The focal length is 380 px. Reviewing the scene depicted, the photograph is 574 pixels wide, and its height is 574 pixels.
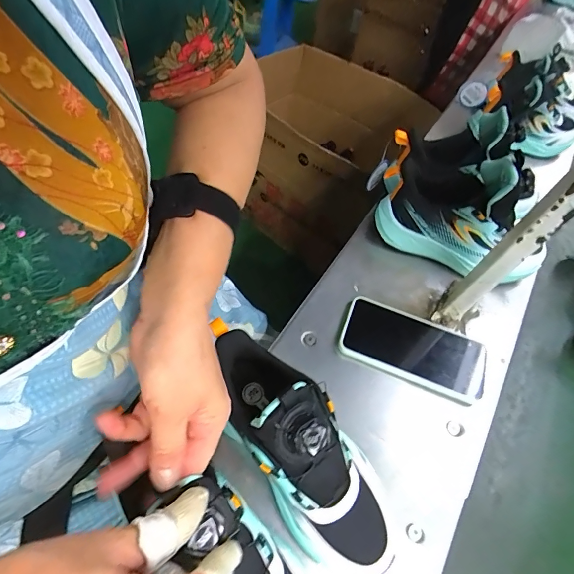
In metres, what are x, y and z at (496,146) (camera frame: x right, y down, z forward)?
(0.256, -0.171, 0.463)

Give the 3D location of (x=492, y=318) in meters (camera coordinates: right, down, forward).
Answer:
(0.258, 0.039, 0.476)

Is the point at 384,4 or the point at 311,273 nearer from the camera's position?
the point at 311,273

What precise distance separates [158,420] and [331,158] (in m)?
0.821

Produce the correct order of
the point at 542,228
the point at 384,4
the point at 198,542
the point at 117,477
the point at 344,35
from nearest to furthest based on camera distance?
the point at 198,542 < the point at 117,477 < the point at 542,228 < the point at 384,4 < the point at 344,35

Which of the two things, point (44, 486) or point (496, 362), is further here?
point (496, 362)

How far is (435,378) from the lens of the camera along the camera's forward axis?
407 millimetres

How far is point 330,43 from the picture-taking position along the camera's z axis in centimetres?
173.1

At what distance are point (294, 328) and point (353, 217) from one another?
1.885ft

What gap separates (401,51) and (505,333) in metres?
1.286

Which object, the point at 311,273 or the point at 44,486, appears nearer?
the point at 44,486

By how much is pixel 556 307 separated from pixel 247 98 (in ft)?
1.654

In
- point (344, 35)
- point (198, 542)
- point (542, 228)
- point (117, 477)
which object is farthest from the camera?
point (344, 35)

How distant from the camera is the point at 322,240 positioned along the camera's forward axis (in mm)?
1033

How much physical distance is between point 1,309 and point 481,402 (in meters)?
0.428

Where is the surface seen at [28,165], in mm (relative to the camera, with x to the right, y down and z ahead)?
(-91, -43, 134)

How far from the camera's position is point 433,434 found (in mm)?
390

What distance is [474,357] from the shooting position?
41.7 cm

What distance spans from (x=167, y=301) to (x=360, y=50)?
1596mm

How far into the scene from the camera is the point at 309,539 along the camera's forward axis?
303 millimetres

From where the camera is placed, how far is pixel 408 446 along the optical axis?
1.265 ft

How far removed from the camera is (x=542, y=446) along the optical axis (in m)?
0.416

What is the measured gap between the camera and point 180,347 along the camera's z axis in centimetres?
23.1
